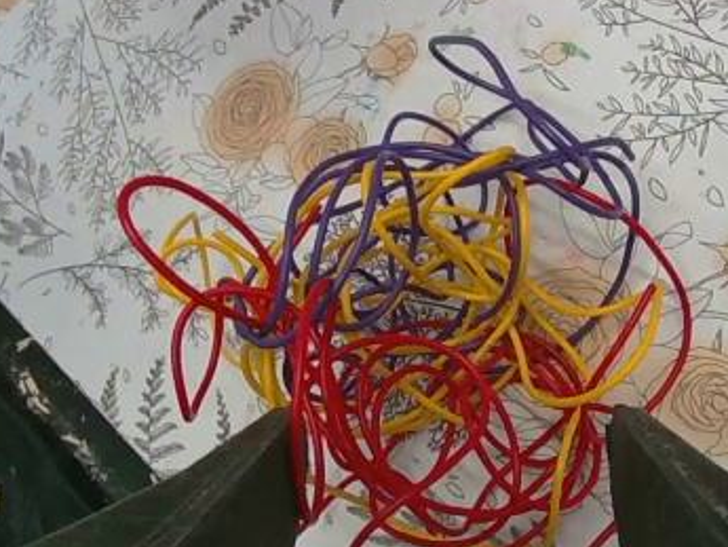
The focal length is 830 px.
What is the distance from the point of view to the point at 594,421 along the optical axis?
0.668ft

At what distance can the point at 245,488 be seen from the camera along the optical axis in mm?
108

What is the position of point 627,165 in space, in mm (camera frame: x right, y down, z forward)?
(72, -29, 222)

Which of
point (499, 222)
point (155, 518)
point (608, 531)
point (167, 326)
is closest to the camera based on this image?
point (155, 518)

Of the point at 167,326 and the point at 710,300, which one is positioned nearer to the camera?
the point at 710,300

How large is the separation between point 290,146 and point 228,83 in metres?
0.044

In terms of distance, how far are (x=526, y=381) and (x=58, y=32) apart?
27.4 centimetres

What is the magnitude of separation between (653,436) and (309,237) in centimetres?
16.4

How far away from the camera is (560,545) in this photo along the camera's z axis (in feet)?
0.652

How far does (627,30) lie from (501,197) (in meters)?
0.063

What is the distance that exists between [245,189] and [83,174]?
3.23 inches

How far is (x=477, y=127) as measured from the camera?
251mm

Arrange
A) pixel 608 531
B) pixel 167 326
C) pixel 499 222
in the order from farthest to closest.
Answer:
1. pixel 167 326
2. pixel 499 222
3. pixel 608 531

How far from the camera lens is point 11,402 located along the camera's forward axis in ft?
1.066

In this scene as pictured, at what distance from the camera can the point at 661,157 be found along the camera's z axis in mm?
219

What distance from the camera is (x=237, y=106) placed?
0.307 meters

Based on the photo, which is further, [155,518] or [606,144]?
[606,144]

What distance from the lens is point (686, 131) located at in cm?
21.8

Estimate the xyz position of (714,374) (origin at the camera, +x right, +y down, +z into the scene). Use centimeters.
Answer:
(8.6, 2.5, 19.3)

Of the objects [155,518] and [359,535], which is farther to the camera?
[359,535]

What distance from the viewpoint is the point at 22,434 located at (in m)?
0.316

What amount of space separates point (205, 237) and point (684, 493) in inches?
8.63

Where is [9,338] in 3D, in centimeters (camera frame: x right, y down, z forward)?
(-13.6, 2.6, 33.7)
